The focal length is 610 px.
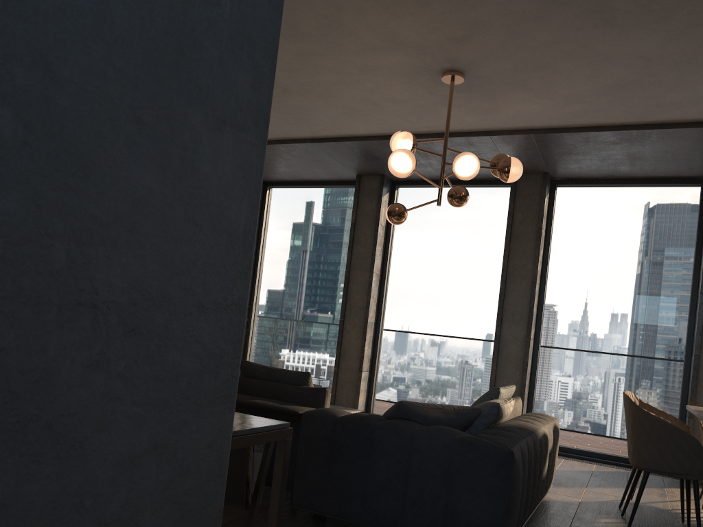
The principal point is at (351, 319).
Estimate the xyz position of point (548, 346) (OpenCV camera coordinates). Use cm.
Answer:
(217, 31, 669)

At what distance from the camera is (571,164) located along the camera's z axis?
6188 millimetres

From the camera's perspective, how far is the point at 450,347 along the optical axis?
7.15 m

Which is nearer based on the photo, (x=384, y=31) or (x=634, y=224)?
(x=384, y=31)

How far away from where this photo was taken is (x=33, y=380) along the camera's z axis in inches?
21.1

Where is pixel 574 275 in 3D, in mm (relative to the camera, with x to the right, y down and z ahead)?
(2441, -476, 6622)

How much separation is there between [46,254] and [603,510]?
14.4 feet

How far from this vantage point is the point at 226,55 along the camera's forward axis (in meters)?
0.73

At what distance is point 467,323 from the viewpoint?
7.09 meters

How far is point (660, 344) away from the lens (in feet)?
20.4

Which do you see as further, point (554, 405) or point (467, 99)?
point (554, 405)

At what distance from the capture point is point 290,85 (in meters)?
5.13

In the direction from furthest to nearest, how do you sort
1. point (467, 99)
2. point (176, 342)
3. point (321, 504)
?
point (467, 99), point (321, 504), point (176, 342)

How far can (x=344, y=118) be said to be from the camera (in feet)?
18.9

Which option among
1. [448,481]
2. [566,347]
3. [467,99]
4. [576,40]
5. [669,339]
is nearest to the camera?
[448,481]

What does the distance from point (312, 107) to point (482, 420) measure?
352cm

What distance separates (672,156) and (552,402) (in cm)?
274

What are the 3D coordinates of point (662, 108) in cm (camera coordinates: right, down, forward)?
(244, -165, 475)

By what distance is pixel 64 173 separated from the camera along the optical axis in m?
0.55

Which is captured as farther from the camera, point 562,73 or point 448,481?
point 562,73

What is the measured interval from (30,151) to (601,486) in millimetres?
5320

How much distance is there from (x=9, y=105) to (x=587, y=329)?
666cm

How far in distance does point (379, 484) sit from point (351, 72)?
10.7 ft
